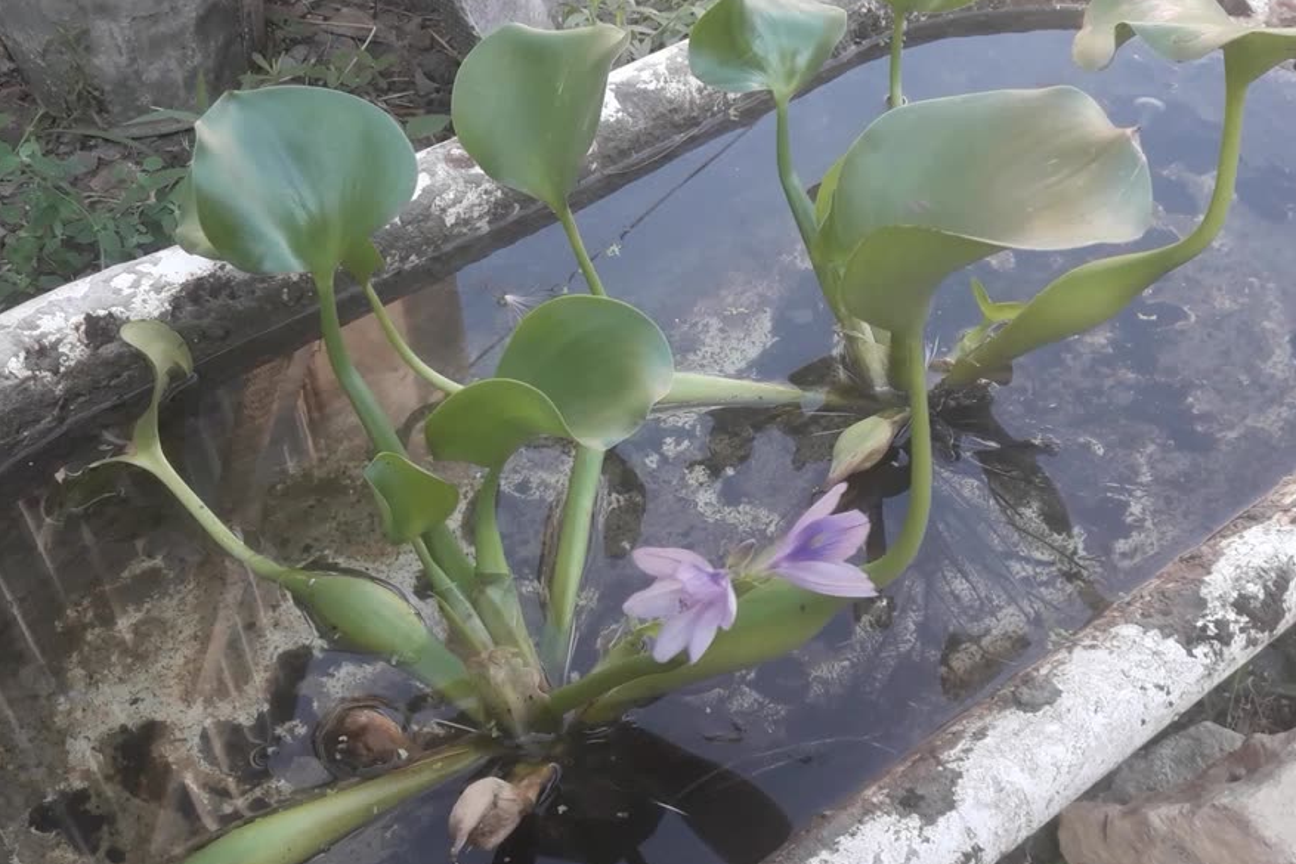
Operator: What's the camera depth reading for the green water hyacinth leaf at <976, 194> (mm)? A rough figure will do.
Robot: 641
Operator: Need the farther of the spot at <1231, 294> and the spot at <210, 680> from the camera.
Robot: spot at <1231, 294>
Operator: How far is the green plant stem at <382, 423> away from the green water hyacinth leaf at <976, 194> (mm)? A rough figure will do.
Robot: 285
